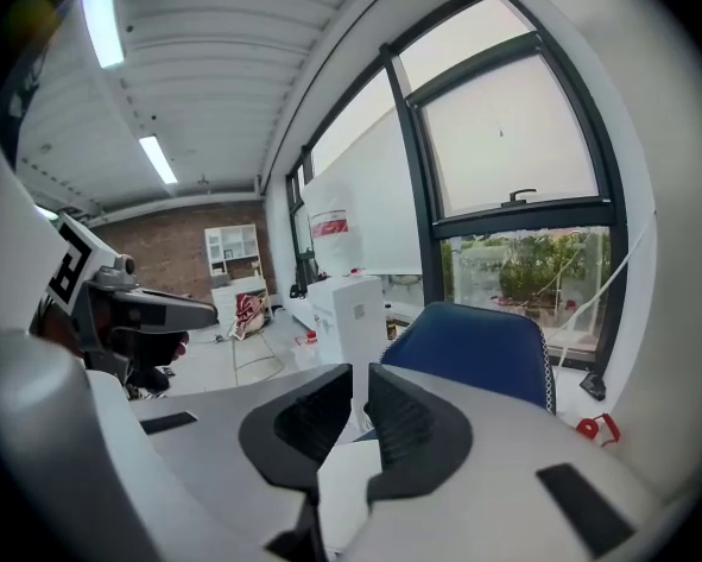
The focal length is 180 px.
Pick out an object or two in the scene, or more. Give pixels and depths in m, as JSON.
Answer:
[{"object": "chair", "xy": [482, 342], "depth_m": 0.316}]

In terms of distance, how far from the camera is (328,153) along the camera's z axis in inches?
73.87

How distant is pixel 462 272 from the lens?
36.98 inches

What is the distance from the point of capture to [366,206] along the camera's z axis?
1.476 metres

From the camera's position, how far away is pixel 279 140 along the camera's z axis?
208.0cm

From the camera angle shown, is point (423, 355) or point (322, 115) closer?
point (423, 355)

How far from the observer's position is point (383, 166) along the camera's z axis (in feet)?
3.987

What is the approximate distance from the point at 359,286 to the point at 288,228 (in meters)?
2.844

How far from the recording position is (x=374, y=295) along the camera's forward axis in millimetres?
861

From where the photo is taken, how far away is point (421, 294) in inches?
48.51

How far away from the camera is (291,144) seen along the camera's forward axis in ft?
6.999

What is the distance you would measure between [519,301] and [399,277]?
2.750ft

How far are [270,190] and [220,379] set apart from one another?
3.294m

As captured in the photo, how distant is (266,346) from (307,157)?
2683 mm

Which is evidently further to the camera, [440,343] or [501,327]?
[440,343]

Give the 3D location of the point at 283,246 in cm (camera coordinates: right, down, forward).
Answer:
(-124.2, -62.4, 316.3)

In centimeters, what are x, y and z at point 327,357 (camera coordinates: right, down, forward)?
(-13.2, 41.8, 94.8)

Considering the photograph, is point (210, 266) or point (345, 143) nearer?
point (345, 143)
